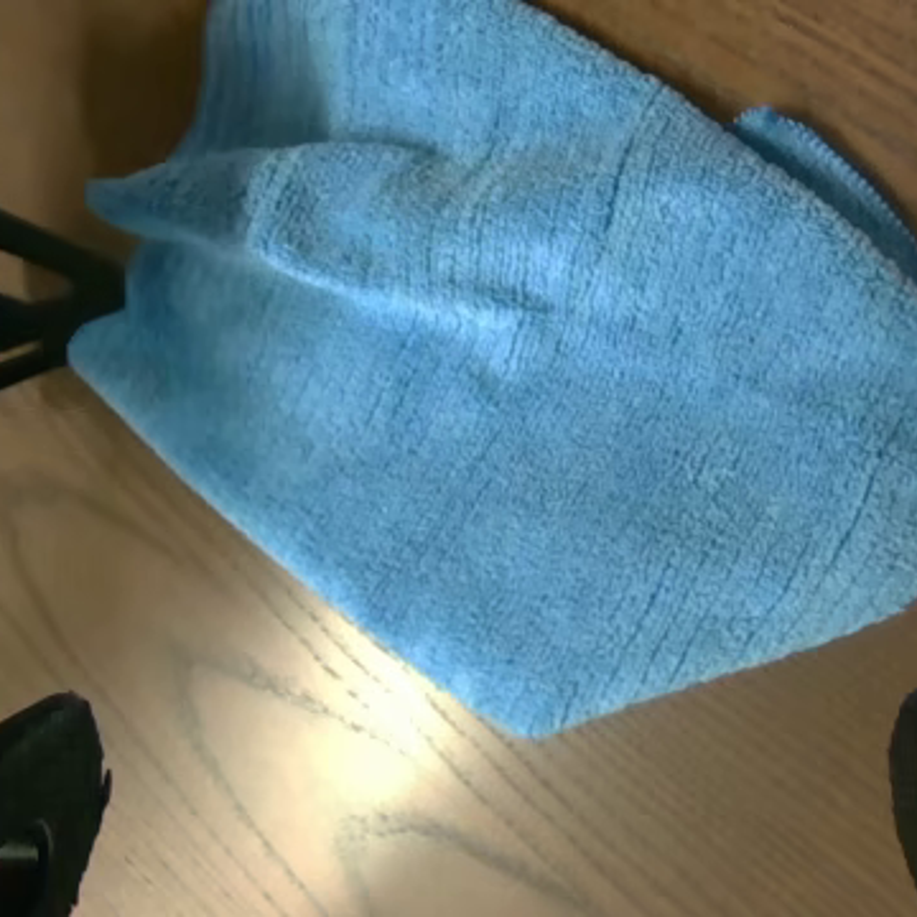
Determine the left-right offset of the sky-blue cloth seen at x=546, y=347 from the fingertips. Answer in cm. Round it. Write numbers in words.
right two centimetres
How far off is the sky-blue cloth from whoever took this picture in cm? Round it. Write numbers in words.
twenty-seven centimetres
